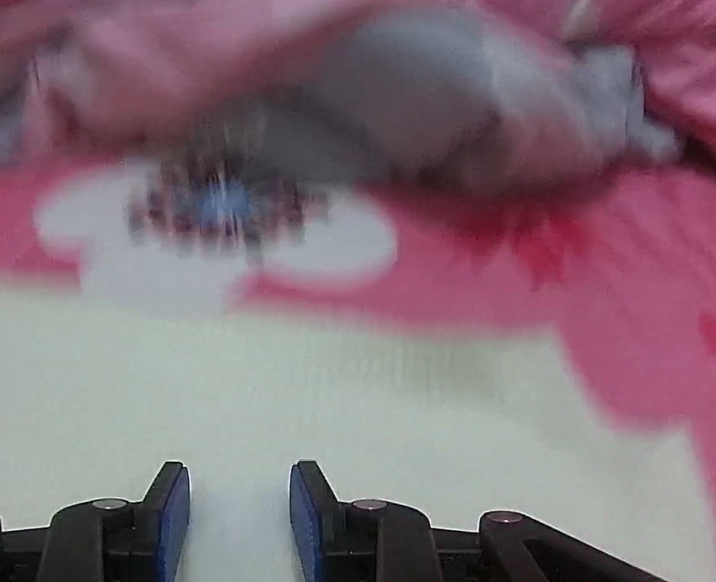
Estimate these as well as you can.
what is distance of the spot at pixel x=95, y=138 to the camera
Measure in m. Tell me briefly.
Its depth is about 0.446 m.
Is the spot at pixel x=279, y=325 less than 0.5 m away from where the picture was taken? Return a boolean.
true
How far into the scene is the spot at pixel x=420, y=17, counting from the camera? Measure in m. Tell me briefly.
The spot at pixel x=420, y=17 sits about 0.357 m away.
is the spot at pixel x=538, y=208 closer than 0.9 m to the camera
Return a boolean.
true
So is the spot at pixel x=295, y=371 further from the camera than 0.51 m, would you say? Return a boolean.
false
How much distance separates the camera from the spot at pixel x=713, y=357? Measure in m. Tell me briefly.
Approximately 0.307 m.
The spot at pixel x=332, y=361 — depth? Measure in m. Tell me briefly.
I'd estimate 0.226 m.
